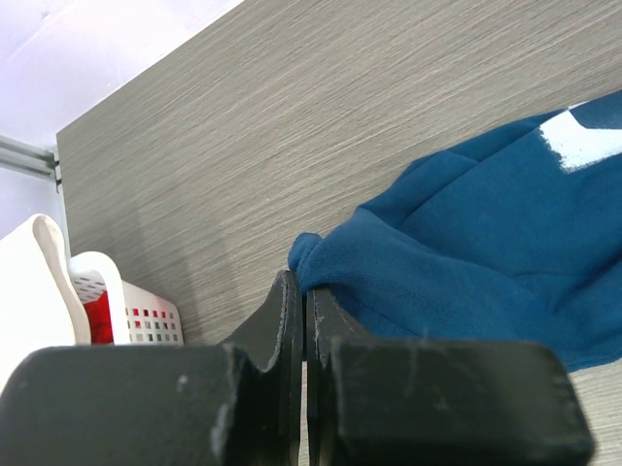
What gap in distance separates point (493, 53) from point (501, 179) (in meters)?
0.112

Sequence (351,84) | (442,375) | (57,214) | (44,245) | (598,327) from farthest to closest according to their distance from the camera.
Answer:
(57,214) > (351,84) > (44,245) > (598,327) > (442,375)

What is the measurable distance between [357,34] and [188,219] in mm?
244

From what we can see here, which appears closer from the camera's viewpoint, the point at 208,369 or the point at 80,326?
the point at 208,369

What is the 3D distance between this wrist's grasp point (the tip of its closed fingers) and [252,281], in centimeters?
21.3

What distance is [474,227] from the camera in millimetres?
259

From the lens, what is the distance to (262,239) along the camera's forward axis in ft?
1.169

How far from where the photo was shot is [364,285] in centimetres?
15.7

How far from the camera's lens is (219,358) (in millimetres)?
33

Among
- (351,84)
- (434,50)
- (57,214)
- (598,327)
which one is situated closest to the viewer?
(598,327)

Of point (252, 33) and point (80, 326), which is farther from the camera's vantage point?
point (252, 33)

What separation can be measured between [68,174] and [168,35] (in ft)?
0.727

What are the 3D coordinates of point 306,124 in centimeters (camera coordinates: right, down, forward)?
(-0.5, -10.3, 35.5)

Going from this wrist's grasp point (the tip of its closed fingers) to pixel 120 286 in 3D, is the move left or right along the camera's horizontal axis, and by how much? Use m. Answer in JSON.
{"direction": "left", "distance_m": 0.139}

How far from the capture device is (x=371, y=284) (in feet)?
0.522

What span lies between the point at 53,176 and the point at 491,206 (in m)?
0.575

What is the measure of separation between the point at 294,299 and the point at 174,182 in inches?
13.46

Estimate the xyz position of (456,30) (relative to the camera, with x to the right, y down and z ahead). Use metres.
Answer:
(0.119, -0.168, 0.311)

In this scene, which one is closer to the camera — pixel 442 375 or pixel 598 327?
pixel 442 375

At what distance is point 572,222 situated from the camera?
0.234 m

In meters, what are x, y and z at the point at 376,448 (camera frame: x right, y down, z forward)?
(0.005, 0.016, 0.029)

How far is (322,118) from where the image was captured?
0.349 meters

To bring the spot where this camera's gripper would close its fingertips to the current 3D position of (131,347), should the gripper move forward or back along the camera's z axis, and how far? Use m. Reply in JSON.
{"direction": "back", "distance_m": 0.115}

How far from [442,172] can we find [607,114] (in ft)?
0.342

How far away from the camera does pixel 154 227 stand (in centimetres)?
41.4

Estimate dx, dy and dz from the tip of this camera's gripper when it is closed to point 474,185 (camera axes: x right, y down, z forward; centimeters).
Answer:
(11.6, -5.2, 11.3)

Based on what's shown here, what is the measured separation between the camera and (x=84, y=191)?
47.0 centimetres
